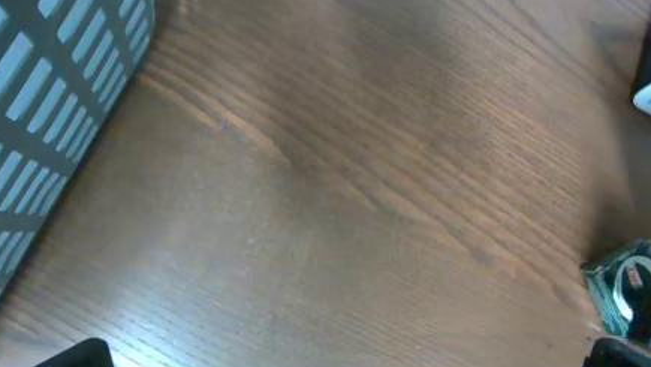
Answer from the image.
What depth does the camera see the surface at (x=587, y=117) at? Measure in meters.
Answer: 0.433 meters
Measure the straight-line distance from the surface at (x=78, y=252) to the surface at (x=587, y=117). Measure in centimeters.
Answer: 43.4 centimeters
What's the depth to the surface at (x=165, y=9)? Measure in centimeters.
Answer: 38.1 centimeters
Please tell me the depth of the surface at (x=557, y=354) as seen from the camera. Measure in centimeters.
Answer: 39.1 centimeters
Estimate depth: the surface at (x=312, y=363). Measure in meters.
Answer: 0.356 meters
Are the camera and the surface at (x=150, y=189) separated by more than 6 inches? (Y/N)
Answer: Y
